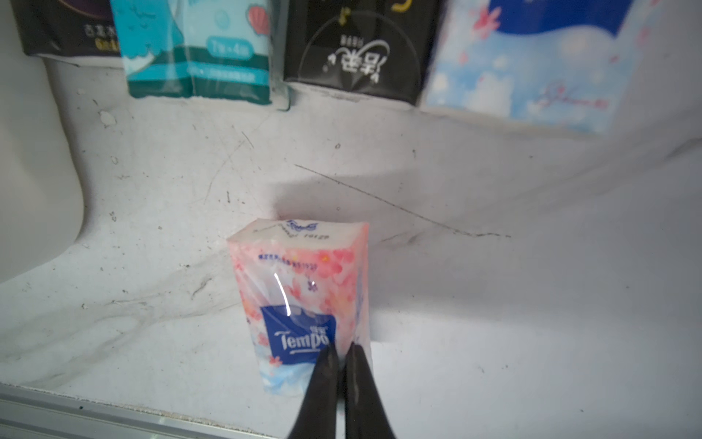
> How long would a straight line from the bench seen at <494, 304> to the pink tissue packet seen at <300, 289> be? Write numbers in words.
Ninety-four millimetres
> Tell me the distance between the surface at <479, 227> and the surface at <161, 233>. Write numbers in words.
One hundred fifty-nine millimetres
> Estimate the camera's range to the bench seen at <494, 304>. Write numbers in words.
One hundred seventeen millimetres
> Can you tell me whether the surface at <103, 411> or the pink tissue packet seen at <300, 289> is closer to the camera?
The pink tissue packet seen at <300, 289>
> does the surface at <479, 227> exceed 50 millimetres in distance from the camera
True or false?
True
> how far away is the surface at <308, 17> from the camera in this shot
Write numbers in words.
Seventy-seven millimetres
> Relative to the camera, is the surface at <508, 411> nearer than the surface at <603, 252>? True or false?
False
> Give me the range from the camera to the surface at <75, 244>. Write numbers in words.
One hundred forty-two millimetres
